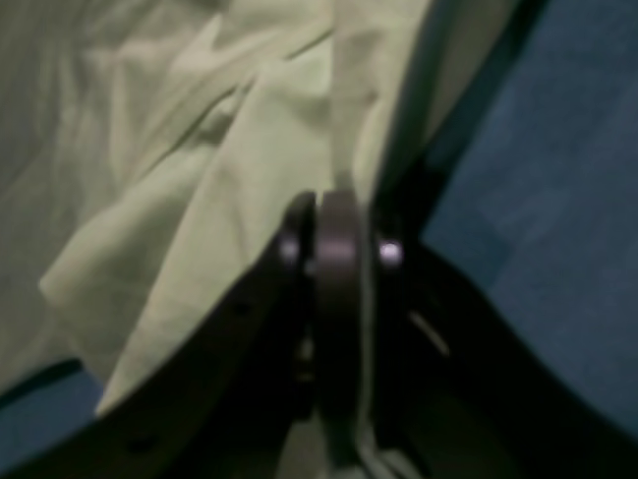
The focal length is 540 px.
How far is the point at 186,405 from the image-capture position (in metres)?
0.064

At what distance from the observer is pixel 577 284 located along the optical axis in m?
0.112

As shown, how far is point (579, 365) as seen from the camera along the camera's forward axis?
11.4 centimetres

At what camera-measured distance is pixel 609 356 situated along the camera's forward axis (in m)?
0.110

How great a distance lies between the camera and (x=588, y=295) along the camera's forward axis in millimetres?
111

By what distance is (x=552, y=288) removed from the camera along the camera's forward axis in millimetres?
114

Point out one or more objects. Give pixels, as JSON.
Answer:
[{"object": "sleeve", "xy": [237, 139]}]

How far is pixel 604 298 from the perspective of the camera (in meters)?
0.110
